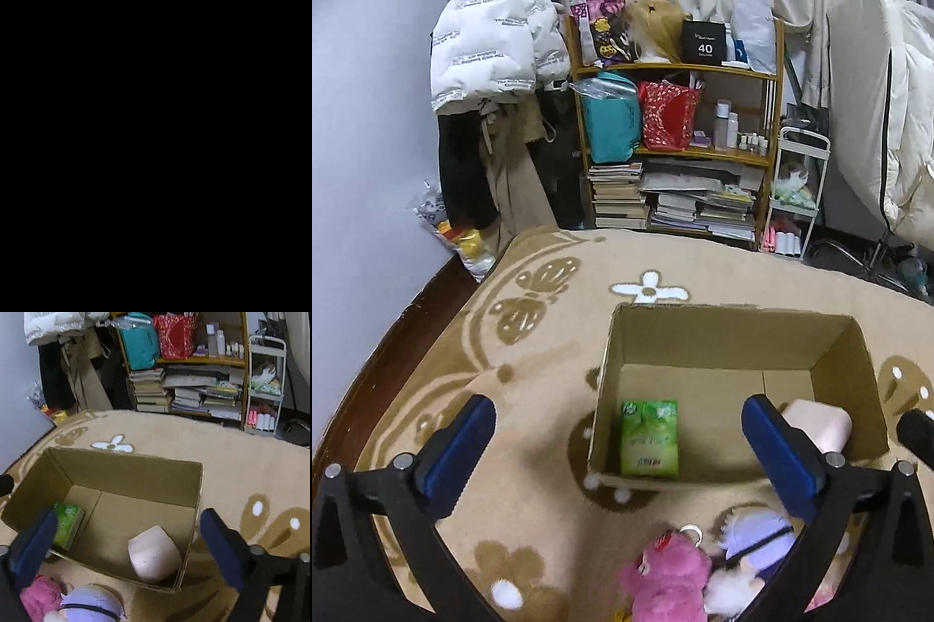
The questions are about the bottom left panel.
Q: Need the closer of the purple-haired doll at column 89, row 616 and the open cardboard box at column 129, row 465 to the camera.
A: The purple-haired doll.
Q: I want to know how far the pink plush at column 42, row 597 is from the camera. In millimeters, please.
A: ~182 millimeters.
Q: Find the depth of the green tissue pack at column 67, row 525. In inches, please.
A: ~10.4 inches.
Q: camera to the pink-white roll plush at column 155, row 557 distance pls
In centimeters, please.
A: ~18.9 centimeters.
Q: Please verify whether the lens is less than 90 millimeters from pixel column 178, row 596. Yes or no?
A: No.
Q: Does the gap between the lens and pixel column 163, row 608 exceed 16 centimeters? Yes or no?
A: Yes.
